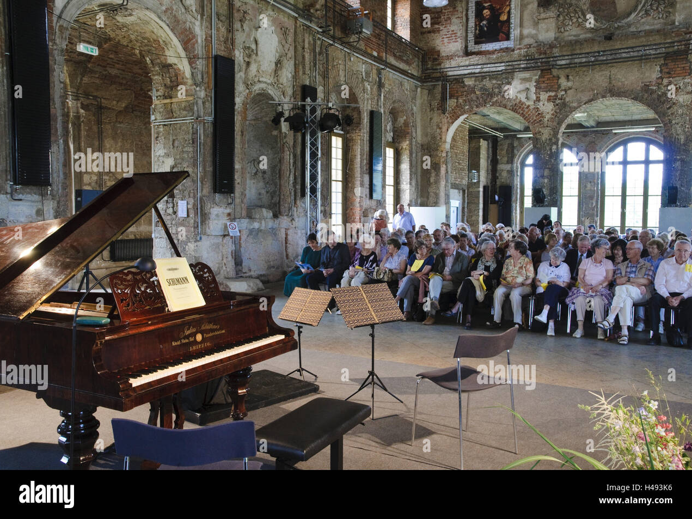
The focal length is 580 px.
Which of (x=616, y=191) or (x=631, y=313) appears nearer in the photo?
(x=631, y=313)

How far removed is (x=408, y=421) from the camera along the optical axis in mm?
4242

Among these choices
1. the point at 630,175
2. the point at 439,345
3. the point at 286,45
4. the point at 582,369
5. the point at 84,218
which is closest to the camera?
the point at 84,218

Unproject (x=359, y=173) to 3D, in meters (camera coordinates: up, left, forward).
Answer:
(2.13, -0.33, 14.38)

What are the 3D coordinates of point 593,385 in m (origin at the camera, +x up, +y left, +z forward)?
(-1.10, -2.16, 5.03)

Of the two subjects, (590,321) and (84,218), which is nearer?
(84,218)

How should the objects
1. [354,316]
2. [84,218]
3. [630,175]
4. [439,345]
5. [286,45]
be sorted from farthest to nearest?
[630,175]
[286,45]
[439,345]
[354,316]
[84,218]

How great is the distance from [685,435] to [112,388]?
3485mm

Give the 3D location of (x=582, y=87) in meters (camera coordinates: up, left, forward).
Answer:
(4.42, -6.08, 14.82)

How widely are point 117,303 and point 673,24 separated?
15269 mm

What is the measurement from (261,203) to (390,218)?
19.4 feet

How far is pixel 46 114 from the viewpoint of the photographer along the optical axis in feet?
21.2

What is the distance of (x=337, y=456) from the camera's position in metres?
2.98

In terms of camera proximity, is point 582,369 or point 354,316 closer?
point 354,316

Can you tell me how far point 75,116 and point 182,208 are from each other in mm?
4693

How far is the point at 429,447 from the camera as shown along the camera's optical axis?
3.77 metres

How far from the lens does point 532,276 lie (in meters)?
7.14

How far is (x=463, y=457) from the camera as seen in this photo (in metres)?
3.59

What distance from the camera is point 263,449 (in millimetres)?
2679

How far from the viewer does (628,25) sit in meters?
14.3

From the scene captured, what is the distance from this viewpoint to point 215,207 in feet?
31.4

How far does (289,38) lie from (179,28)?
9.95 feet
